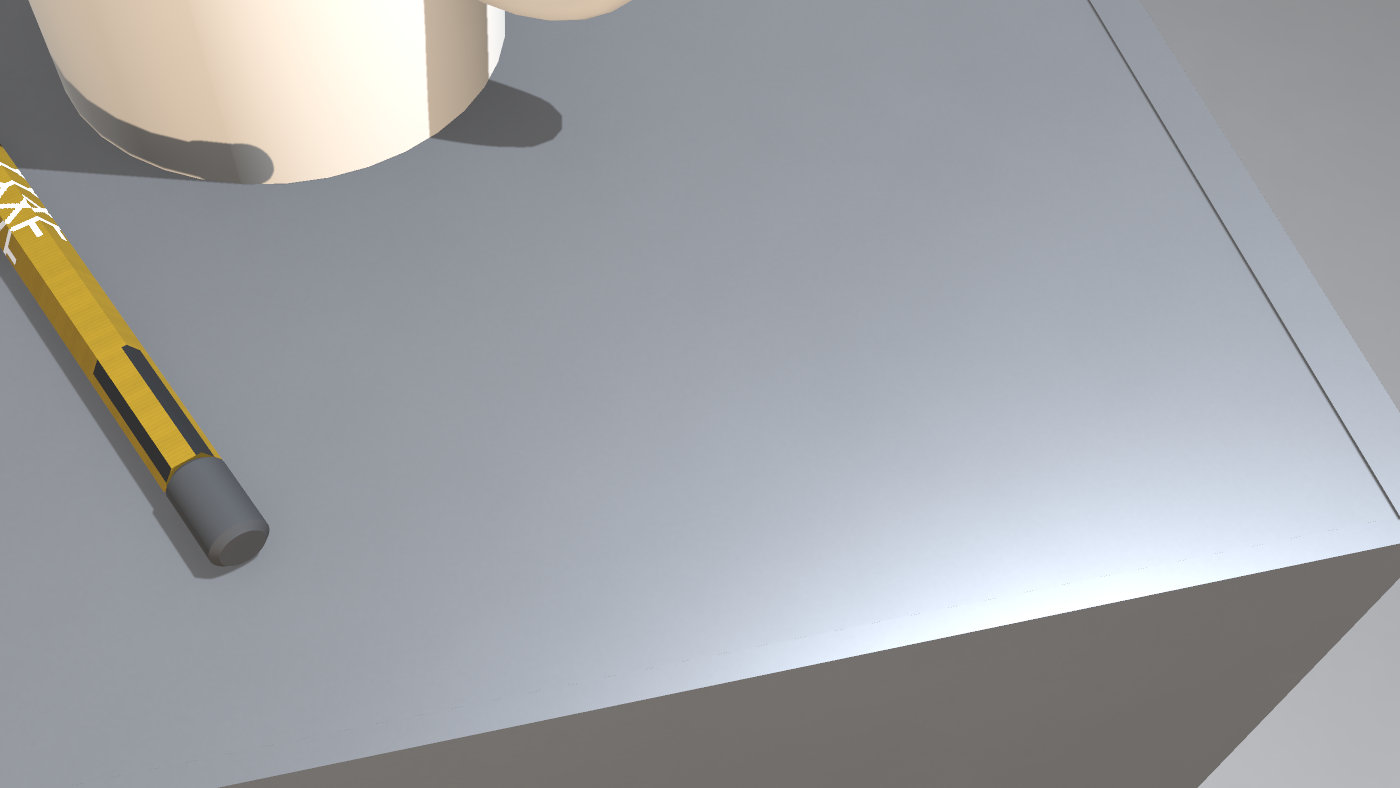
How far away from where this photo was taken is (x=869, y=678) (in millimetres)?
193

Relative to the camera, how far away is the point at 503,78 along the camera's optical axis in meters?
0.244

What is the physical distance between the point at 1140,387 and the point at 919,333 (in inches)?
1.33

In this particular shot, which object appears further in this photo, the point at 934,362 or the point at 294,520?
the point at 934,362

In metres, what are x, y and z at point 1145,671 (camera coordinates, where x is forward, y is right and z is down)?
(0.218, 0.068, 0.042)

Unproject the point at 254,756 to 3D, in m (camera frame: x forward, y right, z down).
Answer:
(0.173, -0.054, 0.044)

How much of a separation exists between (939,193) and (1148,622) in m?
0.077

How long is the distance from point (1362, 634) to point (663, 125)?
4.463ft

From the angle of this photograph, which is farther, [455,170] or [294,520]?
[455,170]

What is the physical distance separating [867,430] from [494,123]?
0.083 meters

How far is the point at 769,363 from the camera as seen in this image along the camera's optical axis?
212 mm

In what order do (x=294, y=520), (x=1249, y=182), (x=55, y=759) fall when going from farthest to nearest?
(x=1249, y=182) > (x=294, y=520) > (x=55, y=759)

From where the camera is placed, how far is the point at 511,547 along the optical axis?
7.54 inches

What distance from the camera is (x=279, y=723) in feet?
0.576

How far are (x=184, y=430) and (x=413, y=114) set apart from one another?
2.62 inches

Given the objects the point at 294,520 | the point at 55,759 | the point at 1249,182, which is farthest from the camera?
the point at 1249,182

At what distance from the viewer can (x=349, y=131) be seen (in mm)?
223

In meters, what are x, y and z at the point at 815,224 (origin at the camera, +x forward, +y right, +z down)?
(0.228, 0.018, -0.027)

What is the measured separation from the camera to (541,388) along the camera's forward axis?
0.207m

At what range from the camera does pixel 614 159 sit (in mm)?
234

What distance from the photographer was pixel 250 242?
220 millimetres

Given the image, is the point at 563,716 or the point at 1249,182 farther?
the point at 1249,182

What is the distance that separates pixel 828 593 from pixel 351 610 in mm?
62
